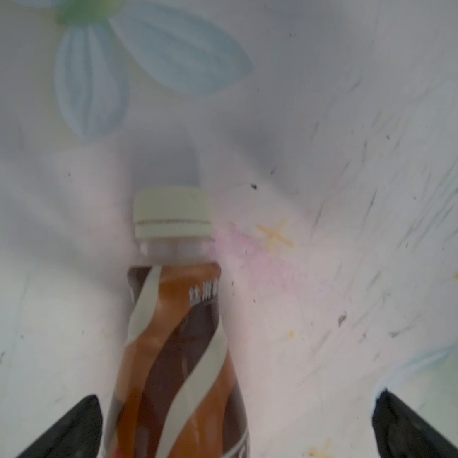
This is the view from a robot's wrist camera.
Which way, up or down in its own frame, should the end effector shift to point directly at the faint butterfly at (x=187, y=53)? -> up
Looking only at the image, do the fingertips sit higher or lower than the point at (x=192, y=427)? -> higher
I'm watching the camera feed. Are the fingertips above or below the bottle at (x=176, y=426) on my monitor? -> above
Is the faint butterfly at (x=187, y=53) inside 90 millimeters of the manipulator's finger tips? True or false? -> false
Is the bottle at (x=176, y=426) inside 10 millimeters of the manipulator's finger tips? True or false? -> false
